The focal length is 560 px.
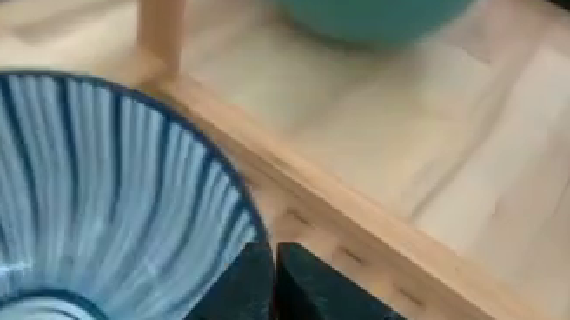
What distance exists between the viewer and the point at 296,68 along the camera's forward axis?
0.319m

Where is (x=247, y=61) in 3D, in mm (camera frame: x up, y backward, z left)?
(54, -313, 22)

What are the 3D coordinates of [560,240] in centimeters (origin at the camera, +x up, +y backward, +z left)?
(-3.8, -27.5, -12.6)

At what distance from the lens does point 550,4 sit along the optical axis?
428mm

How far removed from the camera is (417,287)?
231 millimetres

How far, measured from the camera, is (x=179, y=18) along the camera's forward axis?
23.0cm

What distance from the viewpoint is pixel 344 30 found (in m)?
0.300

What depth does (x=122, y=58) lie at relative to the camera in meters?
0.297

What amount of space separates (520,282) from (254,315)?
21.1 centimetres

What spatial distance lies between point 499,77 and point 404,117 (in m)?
0.083

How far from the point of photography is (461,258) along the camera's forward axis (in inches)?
9.23

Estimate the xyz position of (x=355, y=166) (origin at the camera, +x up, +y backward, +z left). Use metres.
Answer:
(-0.003, -0.279, -0.033)

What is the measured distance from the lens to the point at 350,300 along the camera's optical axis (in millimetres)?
80

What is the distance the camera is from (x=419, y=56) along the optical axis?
13.87 inches

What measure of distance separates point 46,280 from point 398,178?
169 mm

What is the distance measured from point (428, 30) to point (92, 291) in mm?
216

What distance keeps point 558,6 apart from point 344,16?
22.0cm
